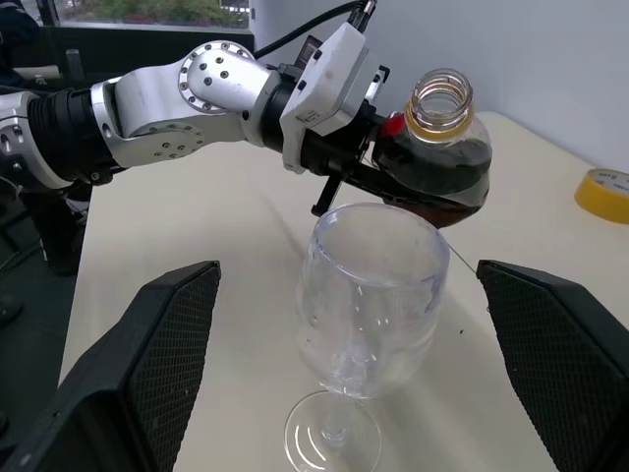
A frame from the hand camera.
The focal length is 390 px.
Question: Need to know the nearer one: point <70, 146> or point <168, 388>.
Answer: point <168, 388>

Question: Does point <566, 327> or point <624, 189> sit farther from the camera?
Answer: point <624, 189>

Question: Between point <70, 146> and point <168, 388>, what's the distance? Measure in cm.
Answer: 26.8

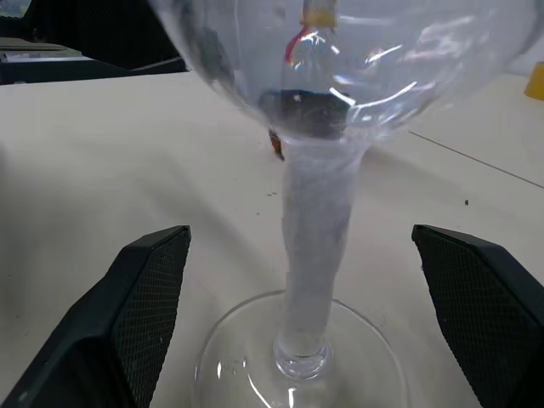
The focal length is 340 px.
Question: Need to know the nearer one: point <50, 30> or point <146, 215>.
Answer: point <50, 30>

Question: Does point <311, 319> or point <419, 156> sit farther from the camera?
Answer: point <419, 156>

Question: Between point <419, 156> and point <254, 340>, what's the distance? Measure in cm.
Answer: 23.9

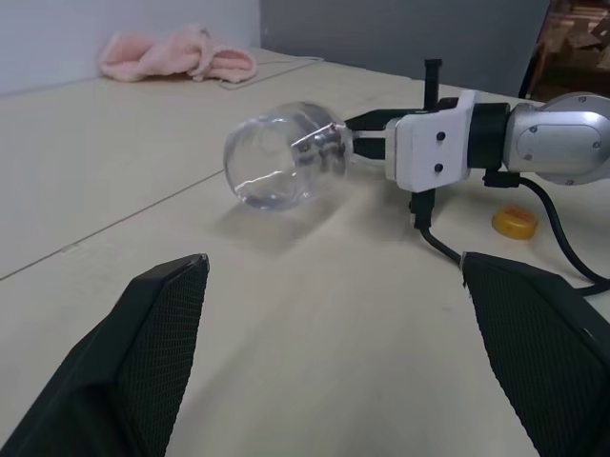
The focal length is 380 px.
Question: Need to know the nearer one: point <475, 223> or point <232, 264>.
Answer: point <232, 264>

Question: Does point <463, 265> or point <56, 245> sit farther from the camera?
Answer: point <56, 245>

Question: Between point <475, 223> and point <252, 414>, what's the distance? Measure in cm.
Answer: 23.0

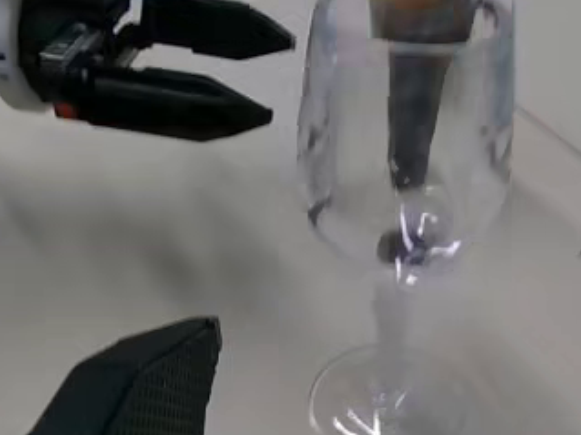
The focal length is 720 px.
Question: Need to know the nearer one: point <489, 341> or point <376, 199>.
Answer: point <376, 199>

Question: Does point <538, 368> or point <217, 175> sit farther from the camera?
Answer: point <217, 175>

Question: Between point <217, 175> and point <576, 272>, what's the distance? Measure in cm.
Answer: 23.7

